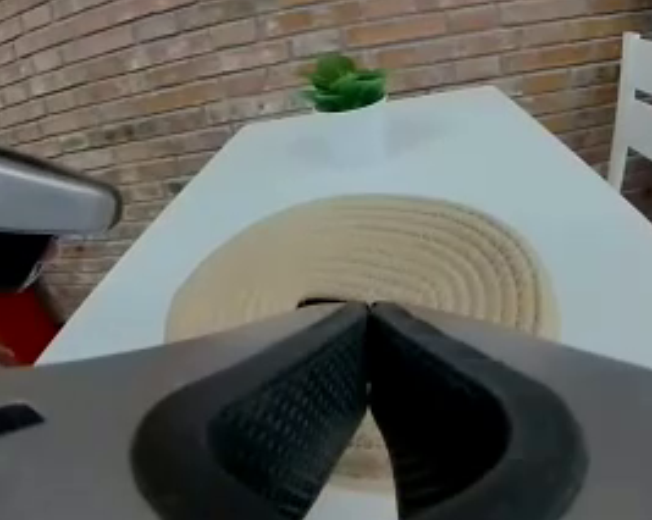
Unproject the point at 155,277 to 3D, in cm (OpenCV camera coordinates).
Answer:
(-20.2, 2.8, 44.1)

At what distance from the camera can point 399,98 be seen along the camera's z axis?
31.53 inches

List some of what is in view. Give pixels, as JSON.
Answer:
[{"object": "woven placemat", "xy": [367, 242]}]

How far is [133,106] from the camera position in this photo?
87.7cm

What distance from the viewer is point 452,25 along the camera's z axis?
68.4 centimetres

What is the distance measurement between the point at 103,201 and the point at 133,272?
0.30 meters

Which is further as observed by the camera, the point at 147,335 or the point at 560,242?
the point at 147,335

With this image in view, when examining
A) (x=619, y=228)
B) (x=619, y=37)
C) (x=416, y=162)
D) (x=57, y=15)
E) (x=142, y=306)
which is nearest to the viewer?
(x=619, y=228)

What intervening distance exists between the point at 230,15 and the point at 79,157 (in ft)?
2.12

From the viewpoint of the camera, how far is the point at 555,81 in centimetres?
73.9

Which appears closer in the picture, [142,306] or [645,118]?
[142,306]

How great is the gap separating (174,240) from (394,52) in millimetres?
621

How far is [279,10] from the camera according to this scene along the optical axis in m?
0.70

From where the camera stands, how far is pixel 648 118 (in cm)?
54.5

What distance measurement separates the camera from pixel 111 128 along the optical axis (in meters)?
0.92

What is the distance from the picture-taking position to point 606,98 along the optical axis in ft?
2.46

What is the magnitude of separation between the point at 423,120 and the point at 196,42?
22.72 inches

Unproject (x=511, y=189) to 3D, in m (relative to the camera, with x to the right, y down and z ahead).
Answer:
(0.223, -0.075, 0.408)
